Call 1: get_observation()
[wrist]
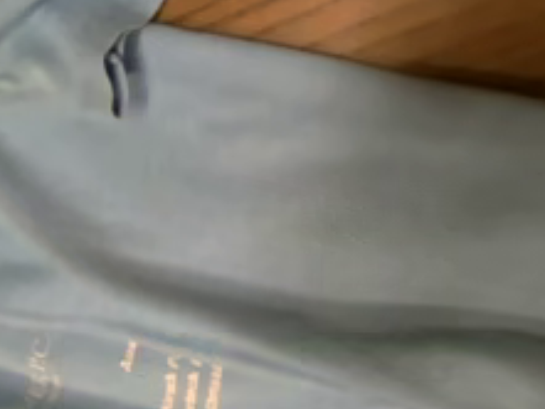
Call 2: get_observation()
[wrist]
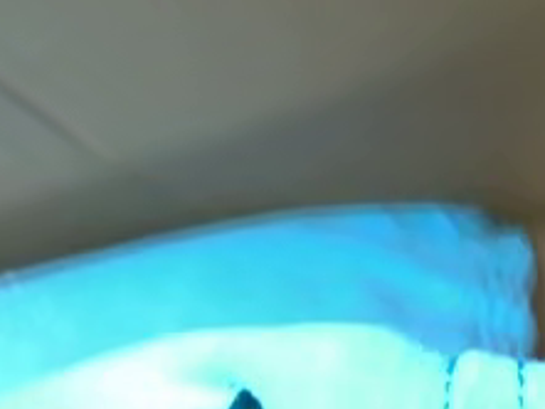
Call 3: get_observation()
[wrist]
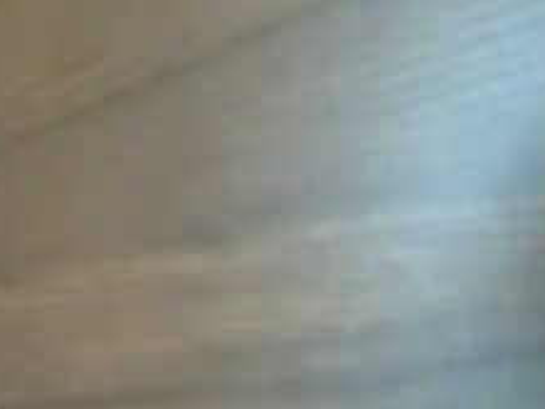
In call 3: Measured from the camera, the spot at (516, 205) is 39 cm away.
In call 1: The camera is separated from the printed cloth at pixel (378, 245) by 27 cm.
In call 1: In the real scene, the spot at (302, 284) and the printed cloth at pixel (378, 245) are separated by 3 cm, point to point.
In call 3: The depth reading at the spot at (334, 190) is 42 cm.
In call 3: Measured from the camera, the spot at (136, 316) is 47 cm away.
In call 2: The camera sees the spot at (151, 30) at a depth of 31 cm.
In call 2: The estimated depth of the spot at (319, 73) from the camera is 35 cm.
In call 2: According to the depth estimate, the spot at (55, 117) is 35 cm from the camera.
